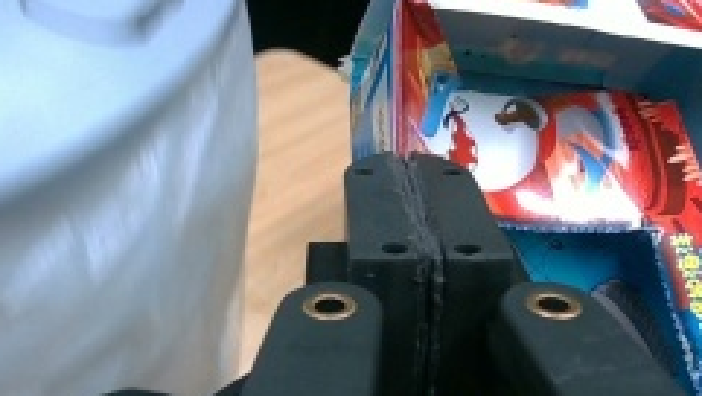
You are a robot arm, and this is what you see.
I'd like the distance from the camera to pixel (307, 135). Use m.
0.596 metres
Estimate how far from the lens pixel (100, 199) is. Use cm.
9.5 centimetres
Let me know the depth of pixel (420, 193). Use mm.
114 millimetres
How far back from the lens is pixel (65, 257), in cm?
9.2 centimetres
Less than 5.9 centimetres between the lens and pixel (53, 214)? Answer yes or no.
no
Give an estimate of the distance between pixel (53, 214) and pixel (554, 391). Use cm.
6.9 centimetres
